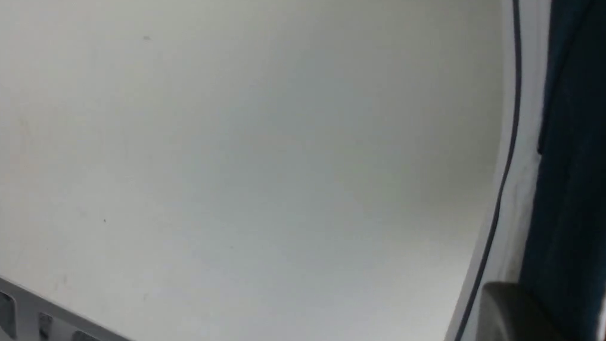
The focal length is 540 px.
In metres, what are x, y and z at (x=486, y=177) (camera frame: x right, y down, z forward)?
(0.076, 0.003, 0.226)

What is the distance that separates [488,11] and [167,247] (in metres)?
0.18

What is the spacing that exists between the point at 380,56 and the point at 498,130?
0.06m

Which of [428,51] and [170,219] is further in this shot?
[170,219]

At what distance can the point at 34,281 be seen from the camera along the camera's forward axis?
0.976 feet

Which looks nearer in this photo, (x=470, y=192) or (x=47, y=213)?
(x=470, y=192)

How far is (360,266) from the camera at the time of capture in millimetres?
243

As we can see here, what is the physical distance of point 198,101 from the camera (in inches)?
10.31

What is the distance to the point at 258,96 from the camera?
0.25 meters

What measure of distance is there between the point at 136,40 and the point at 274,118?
82 mm

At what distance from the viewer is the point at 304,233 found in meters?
0.25

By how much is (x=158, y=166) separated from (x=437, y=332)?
154mm

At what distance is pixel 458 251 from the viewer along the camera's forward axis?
0.23m

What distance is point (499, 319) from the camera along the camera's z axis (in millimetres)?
103

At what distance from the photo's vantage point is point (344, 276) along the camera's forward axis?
0.25 metres

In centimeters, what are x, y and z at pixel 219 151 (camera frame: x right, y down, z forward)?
(-4.0, -0.9, 26.0)

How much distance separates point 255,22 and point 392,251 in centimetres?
12.2

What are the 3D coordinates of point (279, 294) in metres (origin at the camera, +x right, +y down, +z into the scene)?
(-0.011, 0.059, 0.255)

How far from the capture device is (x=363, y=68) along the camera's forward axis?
0.24m

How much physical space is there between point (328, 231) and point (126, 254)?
10.9cm

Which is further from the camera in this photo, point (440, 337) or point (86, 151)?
point (86, 151)
